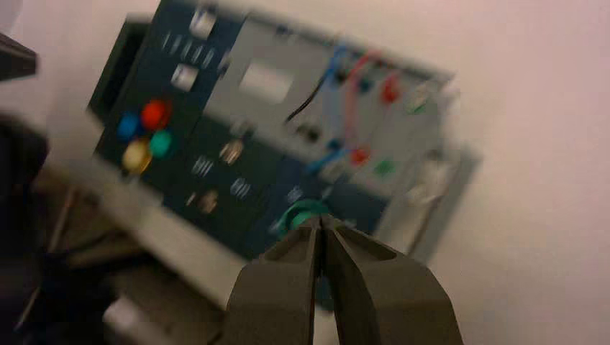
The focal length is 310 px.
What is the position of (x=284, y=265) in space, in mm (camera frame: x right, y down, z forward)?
(-5, 27, 87)

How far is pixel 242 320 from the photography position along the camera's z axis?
2.73 inches

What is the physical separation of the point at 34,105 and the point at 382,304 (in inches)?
25.80

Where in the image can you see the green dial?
(302, 215)

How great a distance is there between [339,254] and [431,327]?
0.123 ft

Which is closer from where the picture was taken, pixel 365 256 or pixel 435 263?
pixel 365 256

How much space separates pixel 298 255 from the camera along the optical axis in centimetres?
9.5

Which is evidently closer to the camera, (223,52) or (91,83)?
(223,52)

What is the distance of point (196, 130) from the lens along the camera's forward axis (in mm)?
333

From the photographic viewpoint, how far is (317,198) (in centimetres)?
28.9

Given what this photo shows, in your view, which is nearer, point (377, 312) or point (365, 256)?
point (377, 312)

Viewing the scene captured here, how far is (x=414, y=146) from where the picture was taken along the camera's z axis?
0.895ft

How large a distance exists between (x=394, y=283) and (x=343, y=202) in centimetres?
20.8

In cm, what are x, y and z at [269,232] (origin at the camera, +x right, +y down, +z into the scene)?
(-3.3, 6.1, 29.8)

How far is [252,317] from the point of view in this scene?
0.069 m

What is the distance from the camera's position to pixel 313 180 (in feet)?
0.957

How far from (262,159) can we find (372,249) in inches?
8.80

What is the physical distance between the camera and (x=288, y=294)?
73mm
